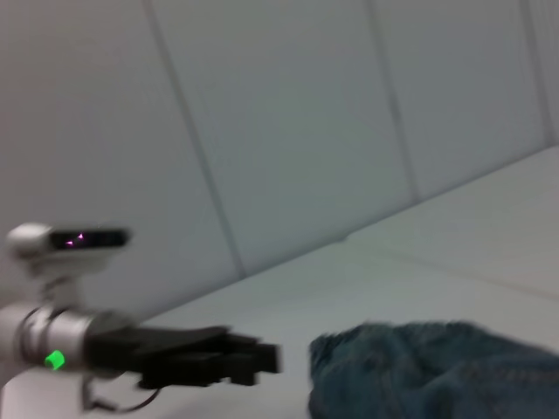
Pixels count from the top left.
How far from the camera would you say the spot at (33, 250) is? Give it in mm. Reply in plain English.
Estimated at 468 mm.

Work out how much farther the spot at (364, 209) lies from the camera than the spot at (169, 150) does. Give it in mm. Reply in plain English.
164 mm behind.

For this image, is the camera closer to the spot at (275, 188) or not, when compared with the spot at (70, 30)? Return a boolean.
False

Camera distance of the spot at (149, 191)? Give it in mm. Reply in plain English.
I'd estimate 815 mm.

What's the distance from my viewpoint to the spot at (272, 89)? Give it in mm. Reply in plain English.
The spot at (272, 89) sits about 870 mm away.

